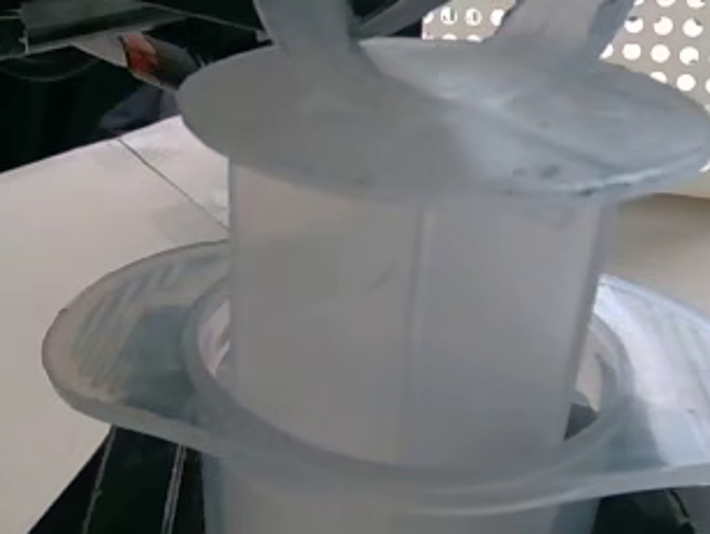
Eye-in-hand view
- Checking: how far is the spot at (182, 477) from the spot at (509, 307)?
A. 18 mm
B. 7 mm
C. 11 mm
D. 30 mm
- D
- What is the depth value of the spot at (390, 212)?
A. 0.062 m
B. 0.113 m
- A
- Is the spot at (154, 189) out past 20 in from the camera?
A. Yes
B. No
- A
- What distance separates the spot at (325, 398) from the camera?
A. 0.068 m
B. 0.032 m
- A
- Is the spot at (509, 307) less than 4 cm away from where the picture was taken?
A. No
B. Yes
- A
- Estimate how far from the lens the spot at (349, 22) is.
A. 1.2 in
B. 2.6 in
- B
